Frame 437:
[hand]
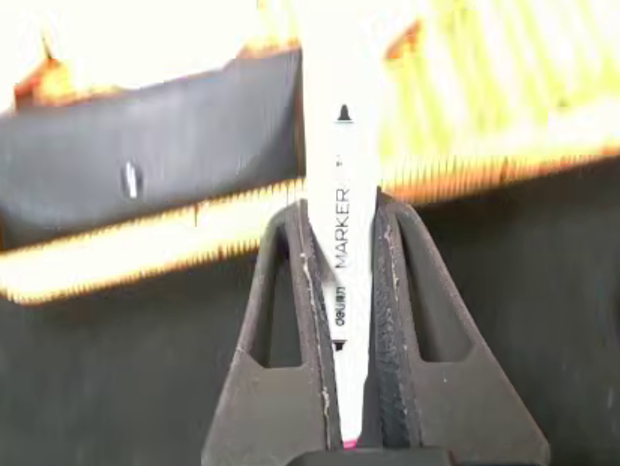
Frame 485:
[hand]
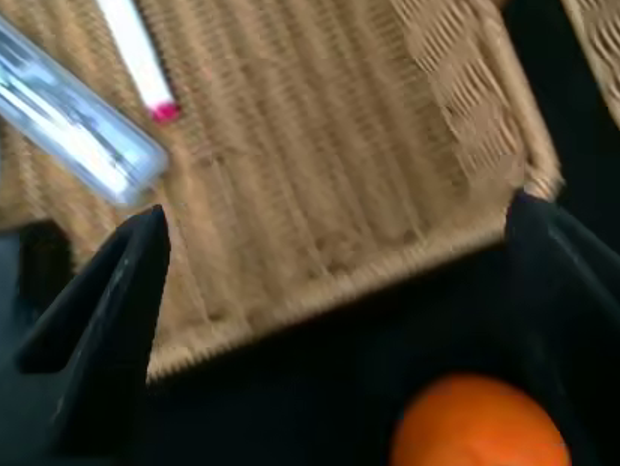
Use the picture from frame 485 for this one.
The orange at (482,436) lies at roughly 19.4 centimetres from the camera.
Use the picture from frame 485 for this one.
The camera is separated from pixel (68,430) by 6.6 centimetres.
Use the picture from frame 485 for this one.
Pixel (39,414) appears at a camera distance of 6.6 centimetres.
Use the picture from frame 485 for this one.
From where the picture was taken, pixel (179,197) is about 24.1 centimetres away.
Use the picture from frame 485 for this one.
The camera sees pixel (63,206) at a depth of 23.4 centimetres.
